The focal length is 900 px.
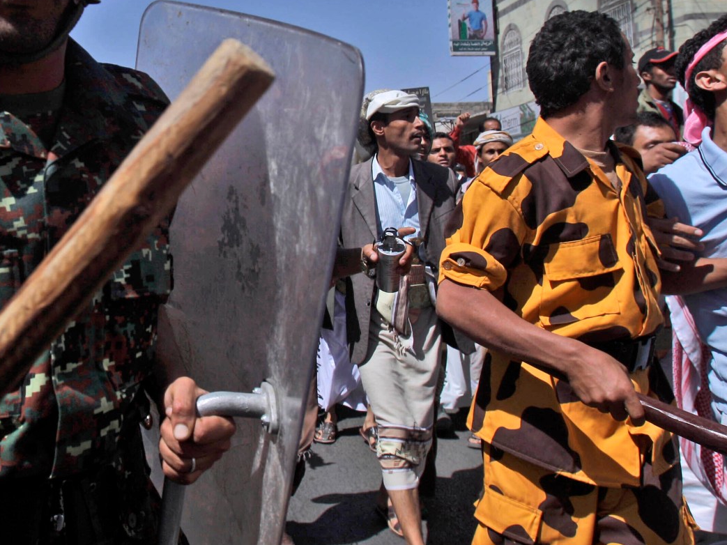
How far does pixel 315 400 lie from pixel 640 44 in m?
23.4

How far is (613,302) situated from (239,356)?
4.64 ft

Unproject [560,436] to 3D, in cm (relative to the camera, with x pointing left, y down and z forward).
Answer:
(-47, 40, 245)

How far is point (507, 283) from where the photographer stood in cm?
257

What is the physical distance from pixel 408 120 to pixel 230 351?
3752 mm

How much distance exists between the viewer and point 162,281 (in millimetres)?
1348

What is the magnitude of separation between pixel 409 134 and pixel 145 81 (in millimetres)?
3484

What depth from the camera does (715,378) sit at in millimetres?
3034

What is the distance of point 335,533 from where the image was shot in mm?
4595

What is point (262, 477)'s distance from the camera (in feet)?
4.06

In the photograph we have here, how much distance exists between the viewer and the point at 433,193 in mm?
5044

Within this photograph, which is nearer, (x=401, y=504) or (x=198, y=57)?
(x=198, y=57)

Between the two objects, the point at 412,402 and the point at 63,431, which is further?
the point at 412,402

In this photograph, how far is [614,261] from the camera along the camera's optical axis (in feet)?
8.19

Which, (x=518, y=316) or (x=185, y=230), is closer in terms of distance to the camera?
(x=185, y=230)

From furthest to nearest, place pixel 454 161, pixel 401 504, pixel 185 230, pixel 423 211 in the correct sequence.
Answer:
pixel 454 161
pixel 423 211
pixel 401 504
pixel 185 230

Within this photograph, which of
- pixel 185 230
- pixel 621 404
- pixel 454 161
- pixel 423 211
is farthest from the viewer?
pixel 454 161

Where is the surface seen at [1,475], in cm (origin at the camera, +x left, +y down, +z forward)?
(48, 27, 114)

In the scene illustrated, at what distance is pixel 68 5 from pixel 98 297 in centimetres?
44

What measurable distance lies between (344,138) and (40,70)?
61 cm

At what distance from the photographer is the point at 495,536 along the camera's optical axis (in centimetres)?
251

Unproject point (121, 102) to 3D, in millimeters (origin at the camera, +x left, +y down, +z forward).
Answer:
(396, -279, 1416)

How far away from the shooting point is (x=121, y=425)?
1.30 metres
